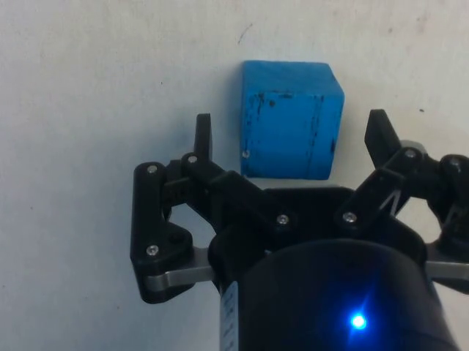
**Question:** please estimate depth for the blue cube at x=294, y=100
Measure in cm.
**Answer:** roughly 21.8 cm

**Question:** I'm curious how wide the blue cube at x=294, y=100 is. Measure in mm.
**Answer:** roughly 49 mm

